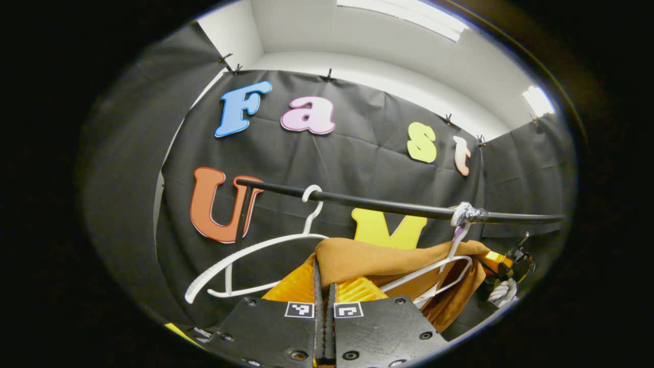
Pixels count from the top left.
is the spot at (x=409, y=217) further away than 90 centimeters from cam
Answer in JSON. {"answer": false}
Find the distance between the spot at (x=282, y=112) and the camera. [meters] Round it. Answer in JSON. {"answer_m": 0.57}
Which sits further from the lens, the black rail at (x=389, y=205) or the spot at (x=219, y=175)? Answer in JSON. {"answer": "spot at (x=219, y=175)"}
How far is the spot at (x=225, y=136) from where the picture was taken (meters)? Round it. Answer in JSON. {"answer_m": 0.52}
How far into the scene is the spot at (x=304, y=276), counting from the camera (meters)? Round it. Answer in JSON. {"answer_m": 0.11}
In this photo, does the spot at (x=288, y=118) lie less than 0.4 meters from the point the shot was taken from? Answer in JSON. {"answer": false}
